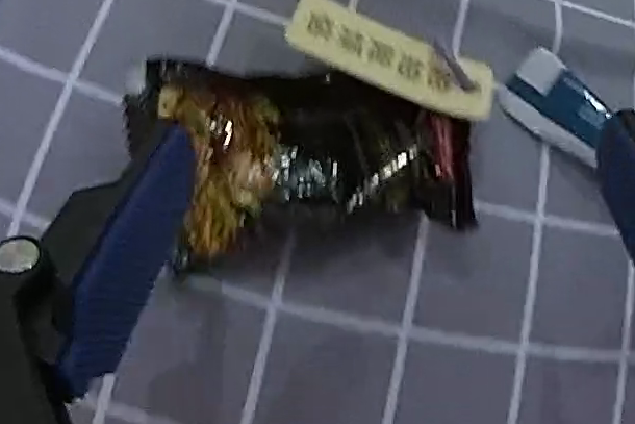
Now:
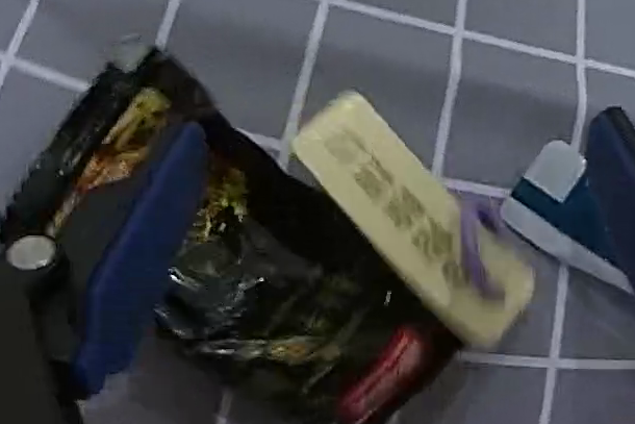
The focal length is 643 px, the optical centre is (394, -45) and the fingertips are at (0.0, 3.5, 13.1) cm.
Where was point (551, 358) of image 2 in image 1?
[538, 214]
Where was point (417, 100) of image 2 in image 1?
[438, 14]
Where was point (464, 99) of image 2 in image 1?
[472, 17]
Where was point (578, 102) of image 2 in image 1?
[555, 30]
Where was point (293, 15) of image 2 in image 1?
out of view
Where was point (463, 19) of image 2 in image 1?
out of view
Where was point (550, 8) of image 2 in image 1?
out of view
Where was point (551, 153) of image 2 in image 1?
[536, 57]
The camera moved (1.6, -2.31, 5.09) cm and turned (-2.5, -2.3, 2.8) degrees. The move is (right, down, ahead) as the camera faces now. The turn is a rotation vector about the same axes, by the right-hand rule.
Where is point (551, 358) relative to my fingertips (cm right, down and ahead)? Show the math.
Same point in image 1: (538, 214)
Lens distortion: too large to triangulate
Estimated depth ≈ 11.3 cm
Right of the camera ≈ 3.3 cm
Down from the camera ≈ 8.5 cm
From the fingertips = (right, down, depth) - fingertips = (3.3, 8.5, 11.3) - (0.0, 3.5, 13.1) = (3.3, 5.0, -1.8) cm
Would closing now pinch that exact spot? no
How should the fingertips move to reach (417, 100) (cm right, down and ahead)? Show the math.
Same point in image 1: (438, 14)
Lens distortion: small
Corrected for the turn = (438, 14) rotated by (2.5, 2.3, -2.8) degrees = (466, -17)
Disparity in y = -17 - 100 = -117 px
Pixels from centre = -17 - (-45) = 28 px
Depth = (focal length * move down - pixels from centre * move ahead) / disparity = (643 * (-2.31) - 28 * 5.09) / (-117) = (-1485.33 - 142.52) / (-117) = -1627.85 / (-117) = 13.9 cm
Right of the camera = (x - centre x) * depth / focal length = (417 - 394) * 13.9 / 643 = 0.5 cm
Down from the camera = (y - centre y) * depth / focal length = (100 - (-45)) * 13.9 / 643 = 3.1 cm
From the fingertips = (right, down, depth) - fingertips = (0.5, 3.1, 13.9) - (0.0, 3.5, 13.1) = (0.5, -0.4, 0.8) cm
Would closing now pinch that exact spot? maybe
